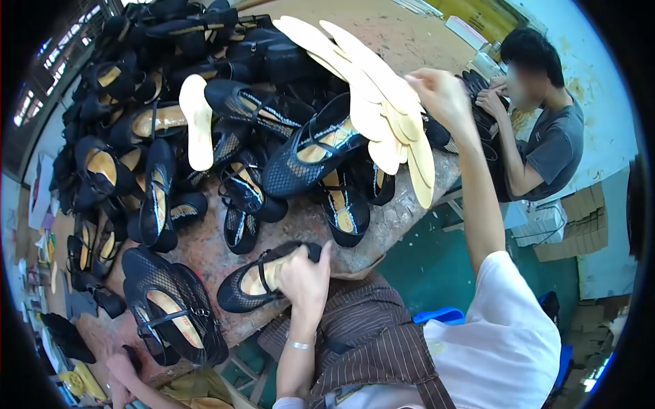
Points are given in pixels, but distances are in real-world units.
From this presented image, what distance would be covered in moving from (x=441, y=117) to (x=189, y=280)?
53.2 centimetres

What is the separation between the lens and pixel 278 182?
1.087 ft

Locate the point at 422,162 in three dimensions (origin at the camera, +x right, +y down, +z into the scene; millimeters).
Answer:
(163, -74, 313)

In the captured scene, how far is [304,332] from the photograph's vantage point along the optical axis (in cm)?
29.2

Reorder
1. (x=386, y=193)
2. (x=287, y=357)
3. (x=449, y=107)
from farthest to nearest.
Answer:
(x=386, y=193) → (x=287, y=357) → (x=449, y=107)

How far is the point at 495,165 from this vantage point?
600 mm

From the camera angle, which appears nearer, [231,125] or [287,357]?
[287,357]

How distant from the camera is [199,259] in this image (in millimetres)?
405

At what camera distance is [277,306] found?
1.311ft

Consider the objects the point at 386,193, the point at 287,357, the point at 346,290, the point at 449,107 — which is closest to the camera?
the point at 449,107

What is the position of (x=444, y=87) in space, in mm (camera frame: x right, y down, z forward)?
(159, -156, 208)

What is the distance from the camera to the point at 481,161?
0.696ft

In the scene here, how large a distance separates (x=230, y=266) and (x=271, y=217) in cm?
16.5

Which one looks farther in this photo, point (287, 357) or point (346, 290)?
point (346, 290)

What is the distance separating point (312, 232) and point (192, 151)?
0.30 meters

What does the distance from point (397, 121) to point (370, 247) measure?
25.4cm

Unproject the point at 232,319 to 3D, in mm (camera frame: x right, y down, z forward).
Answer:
(-200, 246, 384)

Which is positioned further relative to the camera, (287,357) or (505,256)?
(287,357)

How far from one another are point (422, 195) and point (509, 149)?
507mm

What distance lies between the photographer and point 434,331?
24.2cm

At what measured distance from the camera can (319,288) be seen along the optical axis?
30.4 cm

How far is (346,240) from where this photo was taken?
1.287 feet

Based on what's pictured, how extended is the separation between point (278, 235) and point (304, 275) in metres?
0.15
